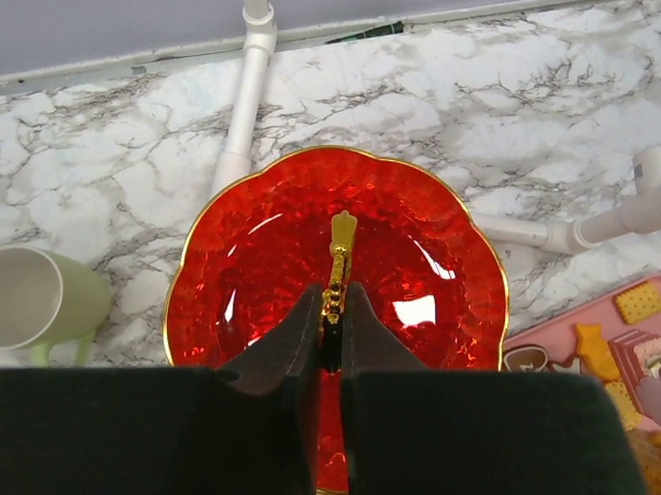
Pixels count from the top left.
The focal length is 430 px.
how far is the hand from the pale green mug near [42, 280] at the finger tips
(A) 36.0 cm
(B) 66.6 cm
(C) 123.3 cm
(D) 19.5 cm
(A) 36.0 cm
